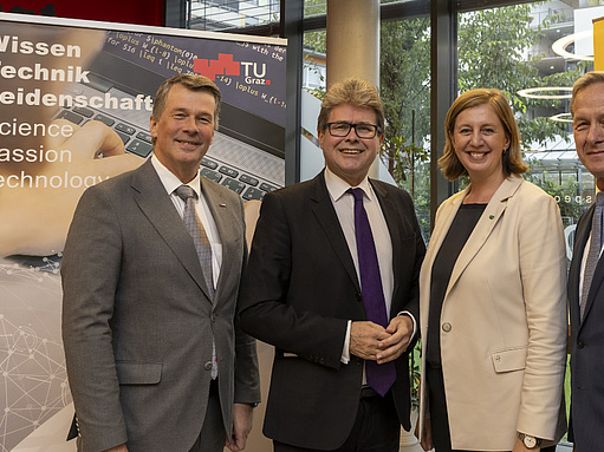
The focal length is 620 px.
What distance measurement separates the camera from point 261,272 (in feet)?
6.51

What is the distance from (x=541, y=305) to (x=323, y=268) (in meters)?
0.67

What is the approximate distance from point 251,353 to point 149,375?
18.6 inches

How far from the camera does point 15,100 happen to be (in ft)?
9.46

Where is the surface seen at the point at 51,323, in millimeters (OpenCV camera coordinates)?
(-1103, 439, 2938)

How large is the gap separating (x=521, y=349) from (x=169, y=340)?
3.38 feet

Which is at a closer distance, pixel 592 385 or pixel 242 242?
pixel 592 385

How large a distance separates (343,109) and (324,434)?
1.02 meters

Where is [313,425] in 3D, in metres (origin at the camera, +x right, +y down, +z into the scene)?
(0.04, 0.61, 1.89)

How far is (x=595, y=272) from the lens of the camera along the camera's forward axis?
1.53 meters

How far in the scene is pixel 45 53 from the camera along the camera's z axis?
114 inches

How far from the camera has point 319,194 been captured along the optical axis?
2054mm

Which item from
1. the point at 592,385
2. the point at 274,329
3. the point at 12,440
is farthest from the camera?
the point at 12,440

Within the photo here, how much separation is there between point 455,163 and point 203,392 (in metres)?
1.11

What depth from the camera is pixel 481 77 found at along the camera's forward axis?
4.67 m

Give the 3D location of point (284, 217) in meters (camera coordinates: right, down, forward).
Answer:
(-0.05, -0.03, 2.03)

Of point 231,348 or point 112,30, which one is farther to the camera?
point 112,30

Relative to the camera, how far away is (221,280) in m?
2.00

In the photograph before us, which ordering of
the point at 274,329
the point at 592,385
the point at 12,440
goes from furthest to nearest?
the point at 12,440 → the point at 274,329 → the point at 592,385

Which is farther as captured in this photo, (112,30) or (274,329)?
(112,30)

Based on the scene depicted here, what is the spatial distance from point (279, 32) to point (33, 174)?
3.30 meters

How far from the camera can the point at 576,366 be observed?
5.22ft

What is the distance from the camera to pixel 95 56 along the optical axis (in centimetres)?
295
